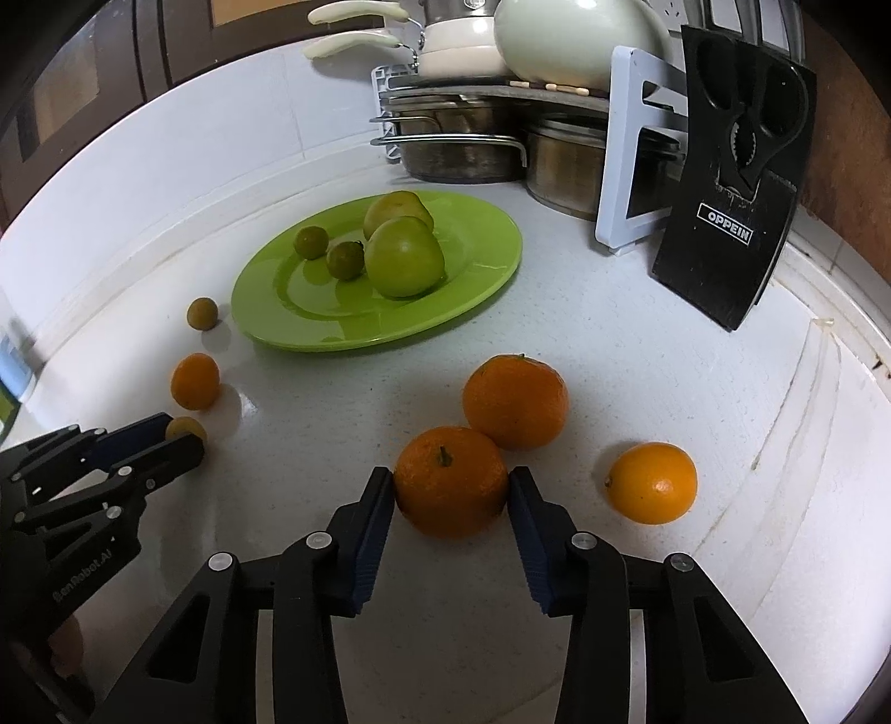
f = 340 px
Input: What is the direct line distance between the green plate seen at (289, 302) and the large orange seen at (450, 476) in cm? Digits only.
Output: 18.2
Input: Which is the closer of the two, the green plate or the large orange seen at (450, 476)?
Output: large orange
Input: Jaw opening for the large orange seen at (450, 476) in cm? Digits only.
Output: 3.7
